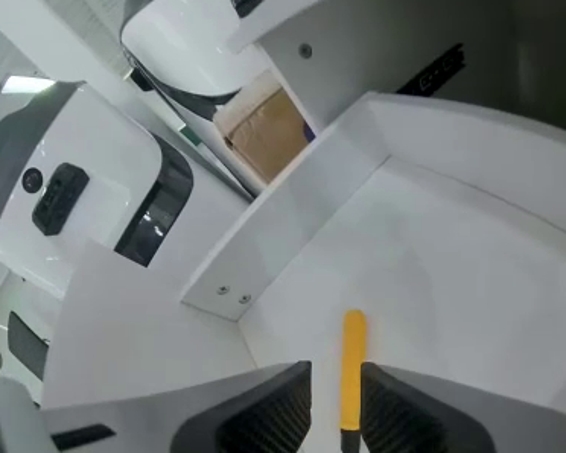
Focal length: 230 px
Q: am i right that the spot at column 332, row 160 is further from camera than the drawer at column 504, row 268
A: yes
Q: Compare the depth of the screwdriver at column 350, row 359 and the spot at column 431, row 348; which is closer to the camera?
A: the spot at column 431, row 348
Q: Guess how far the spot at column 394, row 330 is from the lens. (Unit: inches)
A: about 6.4 in
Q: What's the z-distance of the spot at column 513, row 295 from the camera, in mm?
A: about 109 mm
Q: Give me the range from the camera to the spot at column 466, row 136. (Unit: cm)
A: about 13.9 cm
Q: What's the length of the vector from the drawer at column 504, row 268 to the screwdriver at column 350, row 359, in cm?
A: about 14.6 cm
